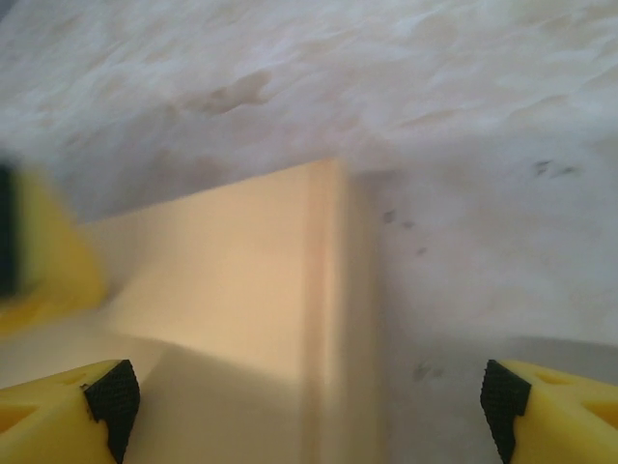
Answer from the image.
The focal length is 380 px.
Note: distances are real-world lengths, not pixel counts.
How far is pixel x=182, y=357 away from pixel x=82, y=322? 0.043 meters.
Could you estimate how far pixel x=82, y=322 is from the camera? 0.120 meters.
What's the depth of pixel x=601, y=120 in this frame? 0.124 meters.
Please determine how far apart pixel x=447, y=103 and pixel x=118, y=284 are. 0.140 meters.
